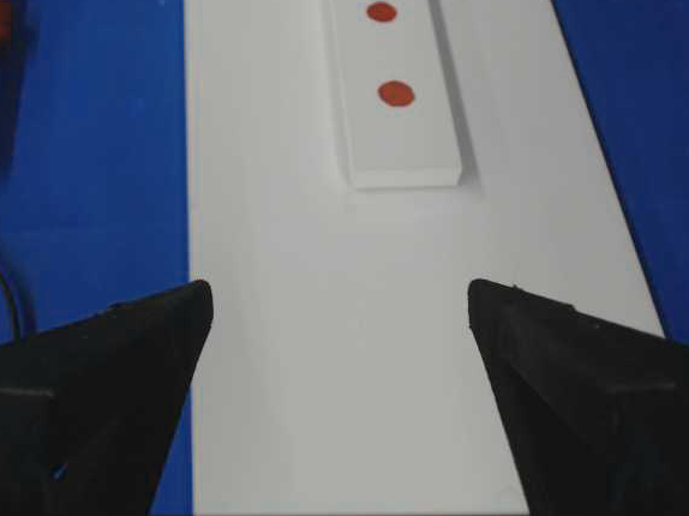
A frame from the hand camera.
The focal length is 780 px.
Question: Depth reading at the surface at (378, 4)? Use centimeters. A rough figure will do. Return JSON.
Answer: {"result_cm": 45}

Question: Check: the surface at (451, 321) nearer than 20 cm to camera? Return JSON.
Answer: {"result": false}

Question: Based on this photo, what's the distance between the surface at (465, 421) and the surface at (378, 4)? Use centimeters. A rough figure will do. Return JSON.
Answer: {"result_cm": 25}

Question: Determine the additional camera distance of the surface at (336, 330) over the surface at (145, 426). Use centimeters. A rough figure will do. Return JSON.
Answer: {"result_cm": 23}

